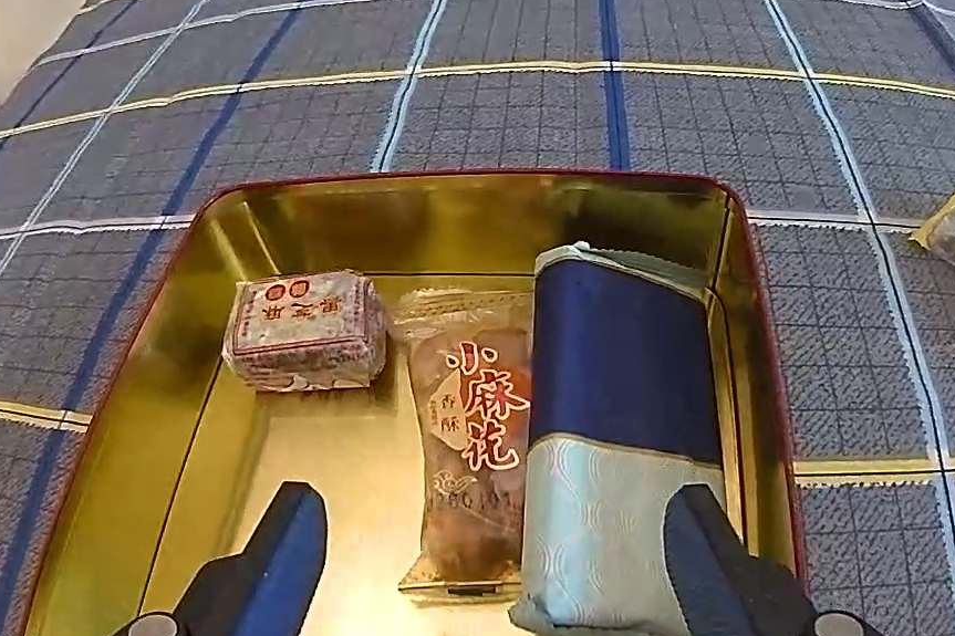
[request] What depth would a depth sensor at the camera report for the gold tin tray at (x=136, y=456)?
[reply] Approx. 0.182 m
